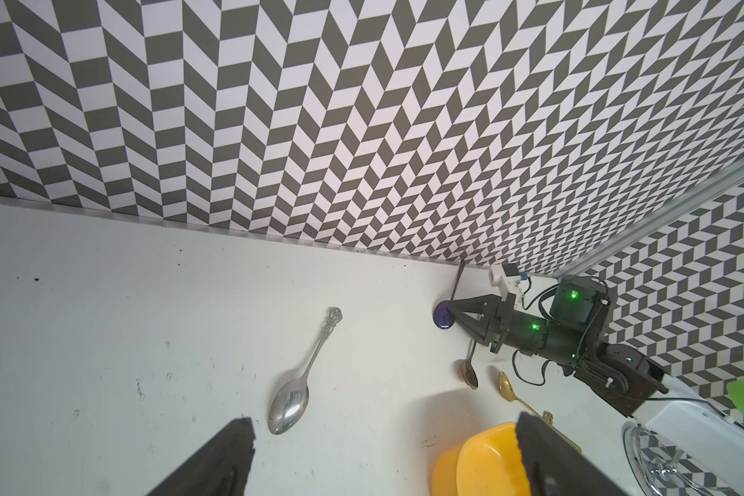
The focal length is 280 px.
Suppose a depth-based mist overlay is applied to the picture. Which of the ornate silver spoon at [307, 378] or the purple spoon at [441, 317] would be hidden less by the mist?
the ornate silver spoon
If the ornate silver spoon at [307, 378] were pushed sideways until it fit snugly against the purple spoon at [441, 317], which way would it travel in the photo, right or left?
right
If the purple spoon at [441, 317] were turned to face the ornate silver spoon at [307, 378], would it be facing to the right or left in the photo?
left
